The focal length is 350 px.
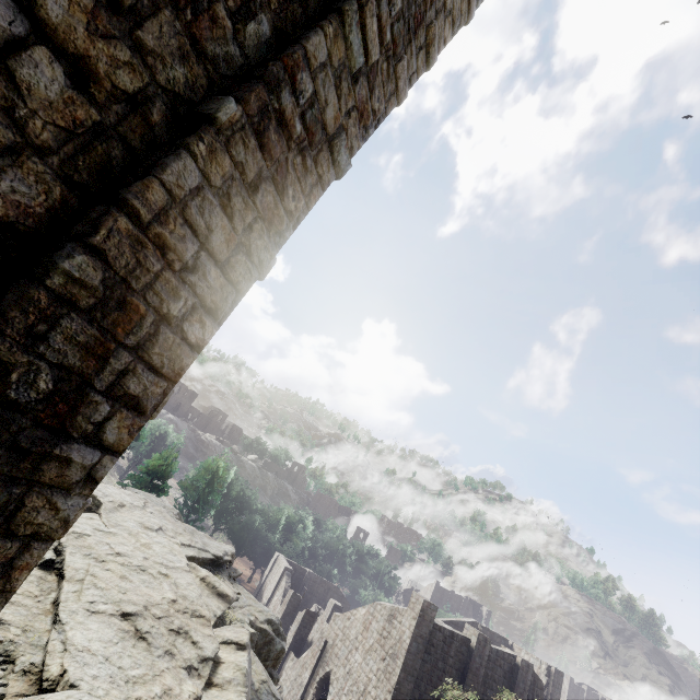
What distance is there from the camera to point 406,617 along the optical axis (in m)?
23.2

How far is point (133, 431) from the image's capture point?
2.80 metres

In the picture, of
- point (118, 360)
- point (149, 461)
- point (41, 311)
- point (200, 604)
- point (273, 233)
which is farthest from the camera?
point (149, 461)

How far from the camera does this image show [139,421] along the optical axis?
2814mm

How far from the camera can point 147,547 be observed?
30.1 ft

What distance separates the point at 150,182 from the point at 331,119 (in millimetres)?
2292

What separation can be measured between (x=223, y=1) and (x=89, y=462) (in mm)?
3638

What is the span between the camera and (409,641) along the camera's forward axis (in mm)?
21922

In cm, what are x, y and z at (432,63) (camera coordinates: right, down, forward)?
(123, -427, 522)

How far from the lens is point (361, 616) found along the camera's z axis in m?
27.2

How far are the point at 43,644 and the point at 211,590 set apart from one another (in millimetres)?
4867

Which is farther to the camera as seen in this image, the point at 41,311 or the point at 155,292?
the point at 155,292

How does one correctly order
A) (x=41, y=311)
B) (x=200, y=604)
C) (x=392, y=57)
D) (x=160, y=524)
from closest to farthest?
(x=41, y=311) < (x=392, y=57) < (x=200, y=604) < (x=160, y=524)

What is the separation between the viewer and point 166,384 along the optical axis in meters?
2.94

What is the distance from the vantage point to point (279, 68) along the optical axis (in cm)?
303

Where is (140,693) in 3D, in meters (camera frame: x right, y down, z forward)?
(-3.08, 5.06, 5.15)

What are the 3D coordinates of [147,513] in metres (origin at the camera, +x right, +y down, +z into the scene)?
(-7.09, 5.71, 12.23)

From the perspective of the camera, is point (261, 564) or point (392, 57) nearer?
point (392, 57)

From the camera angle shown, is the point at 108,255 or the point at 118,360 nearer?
the point at 108,255

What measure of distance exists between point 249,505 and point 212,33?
208 ft

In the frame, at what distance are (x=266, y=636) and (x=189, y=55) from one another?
15.2m

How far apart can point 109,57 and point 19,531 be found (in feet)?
10.1

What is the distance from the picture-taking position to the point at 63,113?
2088 millimetres
